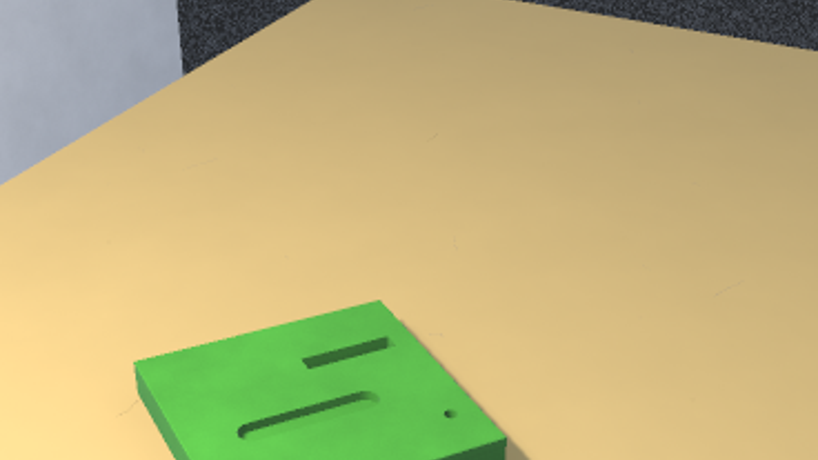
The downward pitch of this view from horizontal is 28°.
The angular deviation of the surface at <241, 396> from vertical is 90°.
